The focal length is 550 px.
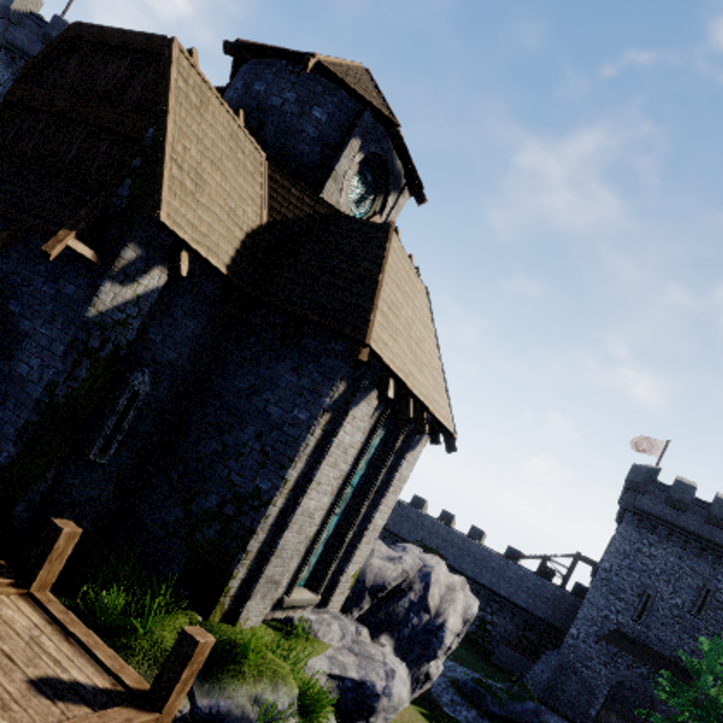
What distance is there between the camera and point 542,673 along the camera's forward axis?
33.6 metres

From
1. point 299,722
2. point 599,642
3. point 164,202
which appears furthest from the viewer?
point 599,642

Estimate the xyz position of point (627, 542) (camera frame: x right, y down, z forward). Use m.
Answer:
(17.97, 12.28, 35.23)

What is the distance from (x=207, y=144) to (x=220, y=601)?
8.56m

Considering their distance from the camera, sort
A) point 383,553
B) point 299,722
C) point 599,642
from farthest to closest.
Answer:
1. point 599,642
2. point 383,553
3. point 299,722

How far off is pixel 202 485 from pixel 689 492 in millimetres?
34340

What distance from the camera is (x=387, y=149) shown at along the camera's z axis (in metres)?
15.9

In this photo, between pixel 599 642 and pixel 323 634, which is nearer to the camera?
pixel 323 634

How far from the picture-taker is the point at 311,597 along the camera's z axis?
1267cm

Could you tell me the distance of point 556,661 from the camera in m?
33.8

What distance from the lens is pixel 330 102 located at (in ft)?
47.2

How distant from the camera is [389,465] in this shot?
45.8ft

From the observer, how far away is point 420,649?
15.0 metres

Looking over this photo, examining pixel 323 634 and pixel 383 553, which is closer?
pixel 323 634

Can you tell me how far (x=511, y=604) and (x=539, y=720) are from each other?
1495cm

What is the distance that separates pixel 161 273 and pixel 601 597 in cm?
3581

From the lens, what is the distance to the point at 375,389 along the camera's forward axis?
11403 millimetres

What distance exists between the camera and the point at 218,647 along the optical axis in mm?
8622

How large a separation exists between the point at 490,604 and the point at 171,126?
131ft

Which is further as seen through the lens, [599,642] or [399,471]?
[599,642]

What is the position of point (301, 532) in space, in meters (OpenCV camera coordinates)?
(-1.22, 3.51, 10.95)

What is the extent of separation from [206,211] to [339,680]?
9758mm

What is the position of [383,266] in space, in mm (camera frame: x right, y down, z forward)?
(494, -1903, 11829)
